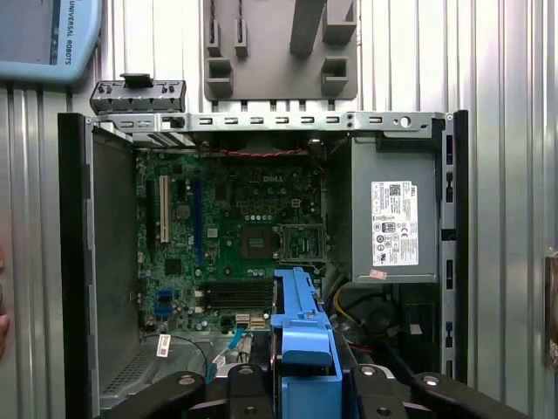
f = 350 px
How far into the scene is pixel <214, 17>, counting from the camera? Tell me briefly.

The camera is 44.6 centimeters from pixel <214, 17>.

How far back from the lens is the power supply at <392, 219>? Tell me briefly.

Estimated at 31.7 centimeters.

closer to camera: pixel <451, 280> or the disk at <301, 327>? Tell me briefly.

The disk at <301, 327> is in front.

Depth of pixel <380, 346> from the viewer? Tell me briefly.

44.1 centimeters, roughly.

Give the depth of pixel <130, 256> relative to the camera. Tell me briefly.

Maybe 43.5 centimeters.

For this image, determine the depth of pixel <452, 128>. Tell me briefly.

Estimated at 30.7 centimeters.

